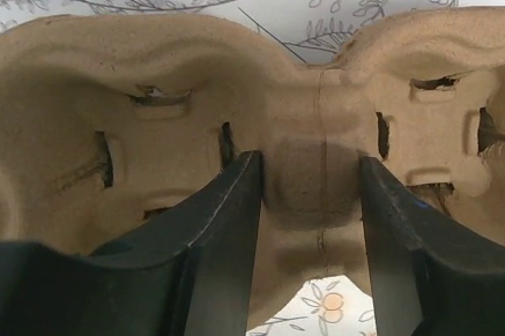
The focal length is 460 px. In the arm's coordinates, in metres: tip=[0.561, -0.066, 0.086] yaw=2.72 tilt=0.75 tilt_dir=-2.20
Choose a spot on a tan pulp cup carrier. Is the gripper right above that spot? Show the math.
Tan pulp cup carrier: pixel (94, 121)
Where the gripper would land: (310, 166)
Error right in the image ≈ -0.073 m
Error up in the image ≈ 0.012 m
Image right, in the arm's axes = (cos(yaw), sin(yaw)) = (cos(2.72), sin(2.72)) = (-0.912, 0.409)
Image up, in the arm's axes = (-sin(yaw), cos(yaw)) = (-0.409, -0.912)
Move = error right · image right + error up · image up = -0.073 · (-0.912, 0.409) + 0.012 · (-0.409, -0.912) = (0.062, -0.041) m
Goal = tip + move = (0.561, -0.066) + (0.062, -0.041) = (0.623, -0.107) m
Length of the move = √(0.062² + (-0.041)²) = 0.074 m
Lined up (within 0.02 m)? 0.074 ≥ 0.02, so no
